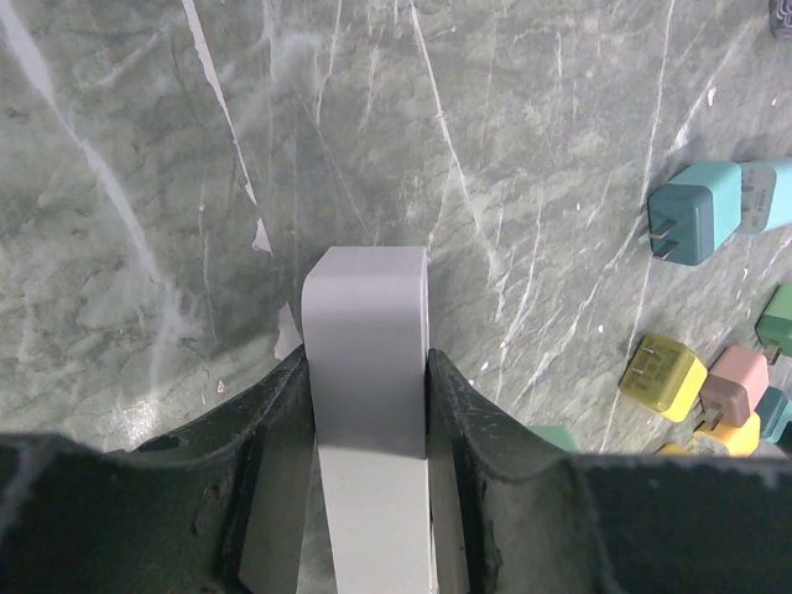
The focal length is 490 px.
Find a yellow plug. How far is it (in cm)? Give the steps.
Position in the image: (663, 378)
Edge pixels: (649, 407), (682, 344)
Apparent size = sqrt((682 - 649)**2 + (407 - 344)**2) = 71 px
True size ~ 4.1 cm
Distance from the camera = focal length * true size / apparent size = 490 * 4.1 / 71 = 28.3 cm
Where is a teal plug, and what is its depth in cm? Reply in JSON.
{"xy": [694, 209], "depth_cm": 23.8}
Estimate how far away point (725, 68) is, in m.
0.262
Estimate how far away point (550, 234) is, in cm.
22.2
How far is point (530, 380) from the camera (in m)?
0.244
